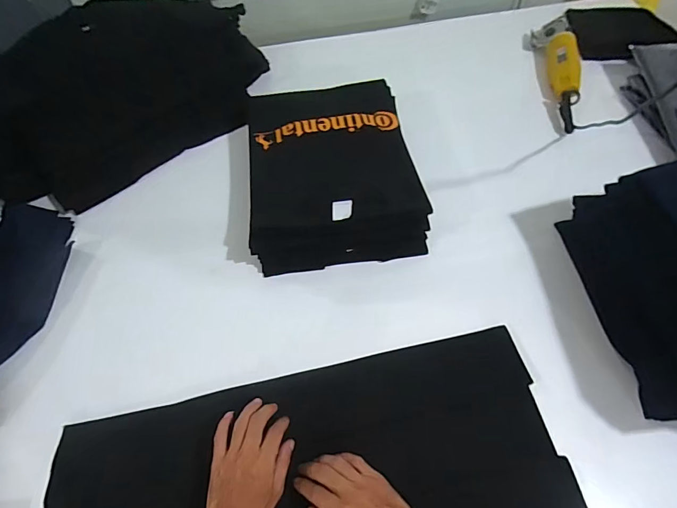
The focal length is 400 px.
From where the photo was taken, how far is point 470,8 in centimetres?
126.6

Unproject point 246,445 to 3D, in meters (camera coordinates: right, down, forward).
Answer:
(-0.116, 0.240, 0.500)

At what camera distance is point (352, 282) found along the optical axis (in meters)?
0.70

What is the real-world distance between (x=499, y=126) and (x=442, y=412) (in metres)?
0.64

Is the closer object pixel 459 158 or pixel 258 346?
pixel 258 346

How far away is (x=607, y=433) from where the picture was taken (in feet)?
1.90

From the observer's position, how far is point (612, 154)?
0.83 meters

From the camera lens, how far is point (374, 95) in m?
0.82

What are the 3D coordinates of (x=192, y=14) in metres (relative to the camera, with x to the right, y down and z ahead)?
(-0.325, -0.533, 0.887)

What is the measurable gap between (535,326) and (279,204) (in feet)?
1.53

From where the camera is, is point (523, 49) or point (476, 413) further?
point (523, 49)

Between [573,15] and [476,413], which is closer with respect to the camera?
[476,413]

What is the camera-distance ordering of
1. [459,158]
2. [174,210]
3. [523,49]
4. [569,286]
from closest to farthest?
[569,286], [174,210], [459,158], [523,49]

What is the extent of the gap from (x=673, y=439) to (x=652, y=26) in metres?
0.98

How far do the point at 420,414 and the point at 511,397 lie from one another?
13.8 centimetres

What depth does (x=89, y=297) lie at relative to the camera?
0.67 m

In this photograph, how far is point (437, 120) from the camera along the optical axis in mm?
910

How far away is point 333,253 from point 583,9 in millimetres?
985

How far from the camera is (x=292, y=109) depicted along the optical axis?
2.721ft

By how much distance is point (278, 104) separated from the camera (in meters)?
0.82

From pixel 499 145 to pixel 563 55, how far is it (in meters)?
0.26

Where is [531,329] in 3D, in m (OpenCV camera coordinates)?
(0.310, 0.121, 0.640)

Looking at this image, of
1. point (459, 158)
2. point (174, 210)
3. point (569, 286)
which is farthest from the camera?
point (459, 158)
